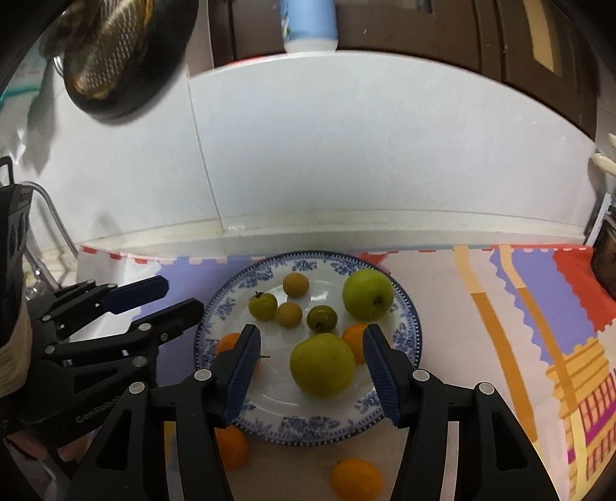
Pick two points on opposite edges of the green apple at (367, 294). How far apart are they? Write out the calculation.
Real span ≈ 4.8 cm
Endpoints: (342, 288), (392, 301)
Span in pixels = sqrt((392 - 342)^2 + (301 - 288)^2) = 52 px
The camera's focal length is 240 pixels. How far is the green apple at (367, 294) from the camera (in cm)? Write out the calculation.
Depth = focal length * real span / span in pixels = 240 * 4.8 / 52 = 22.2 cm
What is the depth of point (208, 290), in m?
0.27
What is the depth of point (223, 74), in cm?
17.1
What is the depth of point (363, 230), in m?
0.28
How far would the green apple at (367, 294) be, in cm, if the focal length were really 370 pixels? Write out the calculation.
Depth = focal length * real span / span in pixels = 370 * 4.8 / 52 = 34.2 cm
